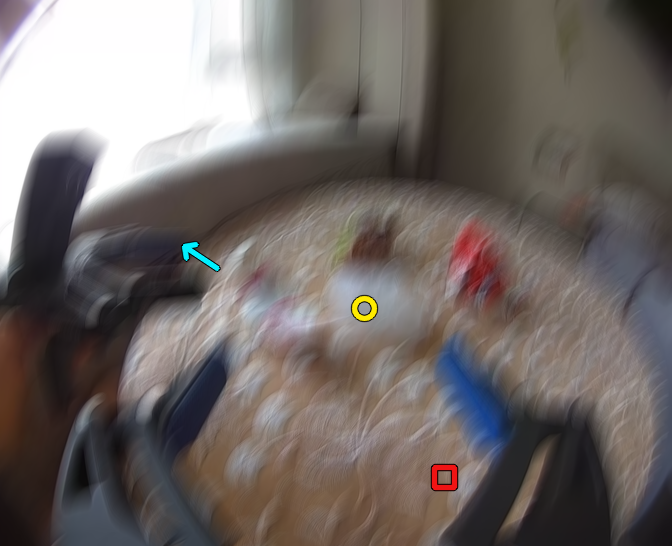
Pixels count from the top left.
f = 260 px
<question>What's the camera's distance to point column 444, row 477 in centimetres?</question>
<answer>11.7</answer>
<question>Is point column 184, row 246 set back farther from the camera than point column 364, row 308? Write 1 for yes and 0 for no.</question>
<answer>1</answer>
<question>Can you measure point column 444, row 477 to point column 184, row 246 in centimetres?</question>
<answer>41.2</answer>
